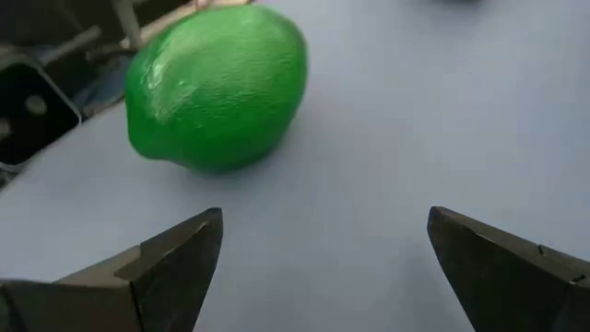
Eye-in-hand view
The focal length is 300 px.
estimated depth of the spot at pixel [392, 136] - 15.9 centimeters
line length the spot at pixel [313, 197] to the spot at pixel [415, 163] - 5.4 centimeters
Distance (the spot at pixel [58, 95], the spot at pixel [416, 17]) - 24.4 centimeters
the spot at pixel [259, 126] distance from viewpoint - 11.7 centimeters
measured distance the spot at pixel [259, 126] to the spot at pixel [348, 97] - 8.4 centimeters
